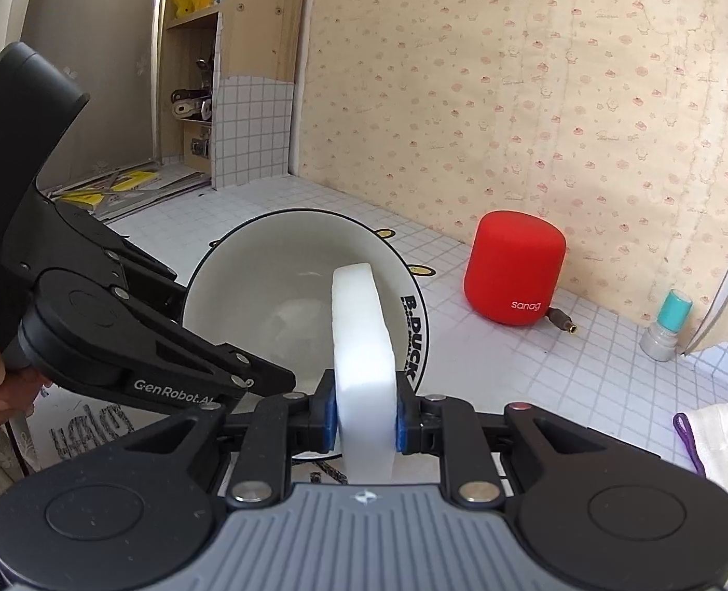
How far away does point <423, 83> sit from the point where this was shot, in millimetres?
390 millimetres
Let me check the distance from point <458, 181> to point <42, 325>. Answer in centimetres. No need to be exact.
42 centimetres
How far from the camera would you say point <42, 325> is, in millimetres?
79 millimetres
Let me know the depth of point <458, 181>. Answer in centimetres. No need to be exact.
42 centimetres
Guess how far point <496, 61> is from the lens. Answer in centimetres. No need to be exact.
33 centimetres
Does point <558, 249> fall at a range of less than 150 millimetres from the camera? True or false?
false
